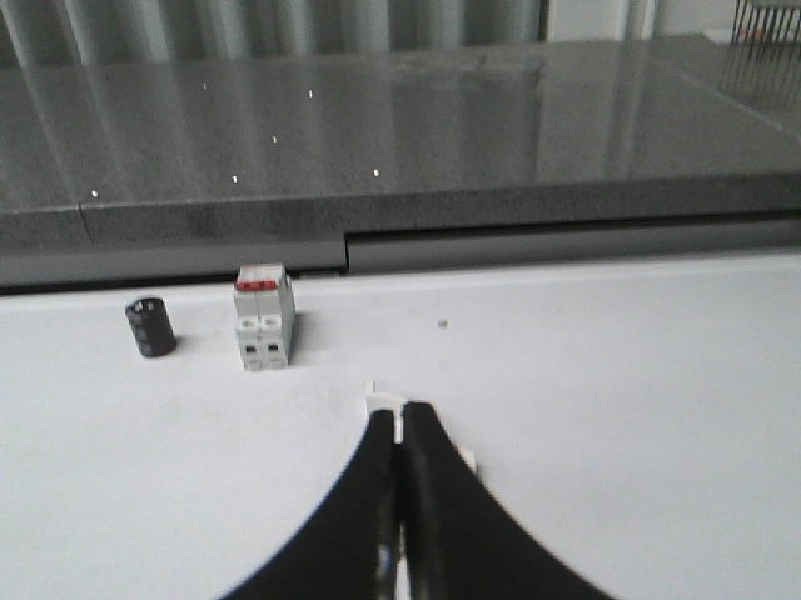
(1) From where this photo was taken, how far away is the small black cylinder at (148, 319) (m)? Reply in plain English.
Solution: The small black cylinder at (148, 319) appears at a camera distance of 0.495 m.
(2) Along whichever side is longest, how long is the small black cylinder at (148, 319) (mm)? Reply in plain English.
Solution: Measured end to end, the small black cylinder at (148, 319) is approximately 49 mm.
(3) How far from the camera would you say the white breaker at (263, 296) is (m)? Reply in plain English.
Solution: The white breaker at (263, 296) is at a depth of 0.472 m.
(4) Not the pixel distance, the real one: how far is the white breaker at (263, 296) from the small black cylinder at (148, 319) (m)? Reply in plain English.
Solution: The white breaker at (263, 296) and the small black cylinder at (148, 319) are 0.101 m apart.
